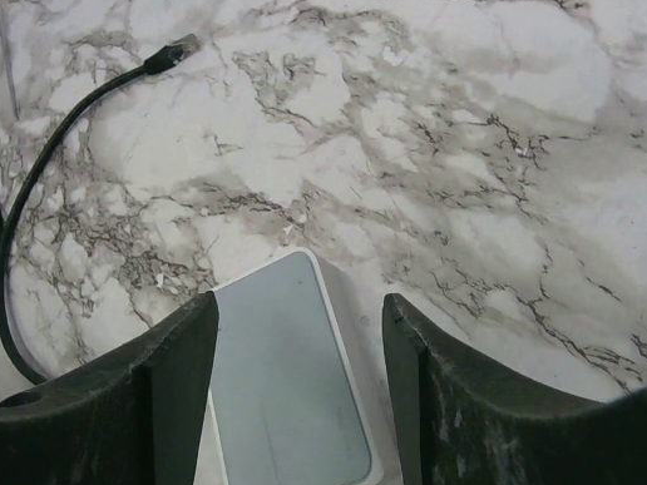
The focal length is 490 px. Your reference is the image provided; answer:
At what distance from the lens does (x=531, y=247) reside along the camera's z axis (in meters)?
0.203

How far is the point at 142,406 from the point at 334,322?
12.5 cm

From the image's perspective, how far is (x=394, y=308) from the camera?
13.5cm

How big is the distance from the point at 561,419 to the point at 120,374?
71 millimetres

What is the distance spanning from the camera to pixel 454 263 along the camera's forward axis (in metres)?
0.214

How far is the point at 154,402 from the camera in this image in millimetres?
92

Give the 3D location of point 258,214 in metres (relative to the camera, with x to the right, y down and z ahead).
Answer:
(-0.035, -0.015, 0.268)

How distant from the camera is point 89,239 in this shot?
0.323 meters

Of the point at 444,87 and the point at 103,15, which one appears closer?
the point at 444,87

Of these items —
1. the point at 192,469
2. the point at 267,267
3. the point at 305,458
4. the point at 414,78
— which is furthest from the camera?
the point at 414,78

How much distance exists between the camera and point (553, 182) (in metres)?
0.207

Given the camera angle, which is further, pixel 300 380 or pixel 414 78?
pixel 414 78

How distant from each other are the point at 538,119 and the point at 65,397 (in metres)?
0.213

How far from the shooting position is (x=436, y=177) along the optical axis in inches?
9.07

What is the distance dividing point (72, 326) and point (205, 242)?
108mm

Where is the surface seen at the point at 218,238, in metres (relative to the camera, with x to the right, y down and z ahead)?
(-0.059, -0.002, 0.276)

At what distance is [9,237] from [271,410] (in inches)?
10.71

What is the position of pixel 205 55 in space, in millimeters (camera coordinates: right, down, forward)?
(-81, -127, 331)

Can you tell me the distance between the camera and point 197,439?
0.408 ft

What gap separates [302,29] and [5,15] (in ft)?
1.233

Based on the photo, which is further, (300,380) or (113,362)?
(300,380)

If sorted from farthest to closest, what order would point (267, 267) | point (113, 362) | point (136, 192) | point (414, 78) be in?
point (136, 192) → point (414, 78) → point (267, 267) → point (113, 362)

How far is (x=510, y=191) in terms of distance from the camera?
21.3cm
